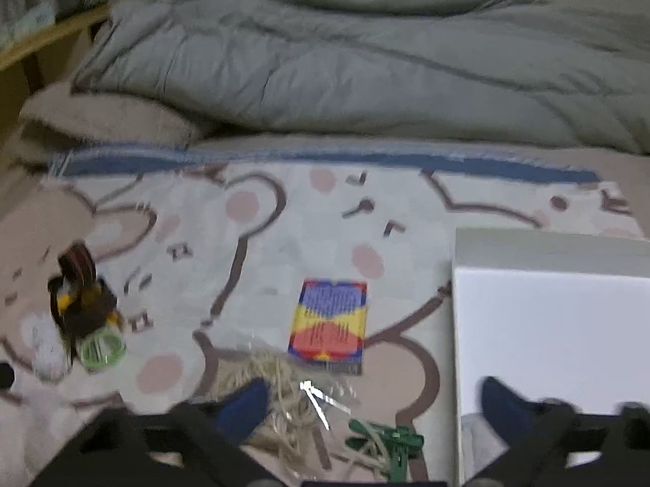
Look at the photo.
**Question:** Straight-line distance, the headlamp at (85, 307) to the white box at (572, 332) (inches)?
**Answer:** 17.5 inches

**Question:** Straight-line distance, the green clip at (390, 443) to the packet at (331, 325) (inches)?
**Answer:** 4.4 inches

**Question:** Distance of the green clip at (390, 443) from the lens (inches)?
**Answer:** 9.1 inches

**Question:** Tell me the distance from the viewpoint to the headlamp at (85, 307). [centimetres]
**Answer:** 26.3 centimetres

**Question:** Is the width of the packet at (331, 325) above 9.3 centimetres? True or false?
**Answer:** false

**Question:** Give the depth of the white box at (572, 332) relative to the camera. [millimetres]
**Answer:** 308 millimetres

